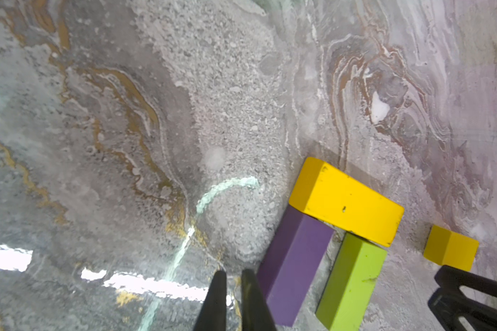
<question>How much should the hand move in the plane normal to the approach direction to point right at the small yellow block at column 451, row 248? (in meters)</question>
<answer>The gripper should go 0.192m to the right and 0.085m down.</answer>
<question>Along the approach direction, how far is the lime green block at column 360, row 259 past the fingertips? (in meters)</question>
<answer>About 0.050m.</answer>
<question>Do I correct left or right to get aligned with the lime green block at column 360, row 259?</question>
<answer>My answer: right.</answer>
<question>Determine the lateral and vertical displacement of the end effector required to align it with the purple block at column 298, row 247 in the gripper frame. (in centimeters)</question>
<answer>The alignment correction needed for the purple block at column 298, row 247 in the end effector's frame is 3.6cm to the right and 2.2cm down.</answer>
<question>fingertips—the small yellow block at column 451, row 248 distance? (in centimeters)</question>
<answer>22.8cm in a straight line.</answer>
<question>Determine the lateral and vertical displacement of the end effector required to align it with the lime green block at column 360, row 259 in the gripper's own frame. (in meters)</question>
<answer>In the tool frame, pointing the fingers straight at the lime green block at column 360, row 259 calls for a shift of 0.085m to the right and 0.049m down.</answer>
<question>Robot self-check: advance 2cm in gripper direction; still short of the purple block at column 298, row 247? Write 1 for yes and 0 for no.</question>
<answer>1</answer>
